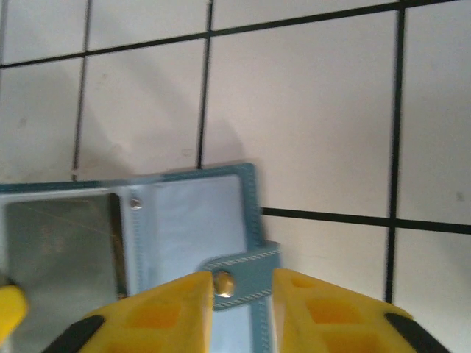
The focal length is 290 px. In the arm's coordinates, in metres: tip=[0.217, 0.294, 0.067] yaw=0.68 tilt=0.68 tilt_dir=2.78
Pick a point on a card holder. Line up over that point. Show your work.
Card holder: at (191, 221)
Where the gripper would land: (281, 261)
Gap right in the picture ~ -0.052 m
Gap up in the picture ~ 0.020 m
Picture right, in the arm's axes = (cos(yaw), sin(yaw)) = (cos(0.68), sin(0.68)) = (0.778, 0.629)
Picture up, in the arm's axes = (-sin(yaw), cos(yaw)) = (-0.629, 0.778)
Move = gap right * picture right + gap up * picture up = -0.052 * (0.778, 0.629) + 0.020 * (-0.629, 0.778) = (-0.053, -0.017) m
Target = tip + move = (0.217, 0.294) + (-0.053, -0.017) = (0.164, 0.277) m
Distance to move = sqrt((-0.053)**2 + (-0.017)**2) = 0.056 m
Lined up before the move (within 0.02 m)? 0.056 >= 0.02, so no
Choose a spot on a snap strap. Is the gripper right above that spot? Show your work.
Snap strap: at (243, 275)
Where the gripper would land: (281, 261)
Gap right in the picture ~ -0.016 m
Gap up in the picture ~ -0.005 m
Picture right, in the arm's axes = (cos(yaw), sin(yaw)) = (cos(0.68), sin(0.68)) = (0.778, 0.629)
Picture up, in the arm's axes = (-sin(yaw), cos(yaw)) = (-0.629, 0.778)
Move = gap right * picture right + gap up * picture up = -0.016 * (0.778, 0.629) + (-0.005) * (-0.629, 0.778) = (-0.009, -0.014) m
Target = tip + move = (0.217, 0.294) + (-0.009, -0.014) = (0.208, 0.280) m
Distance to move = sqrt((-0.009)**2 + (-0.014)**2) = 0.017 m
Lined up (within 0.02 m)? 0.017 < 0.02, so yes
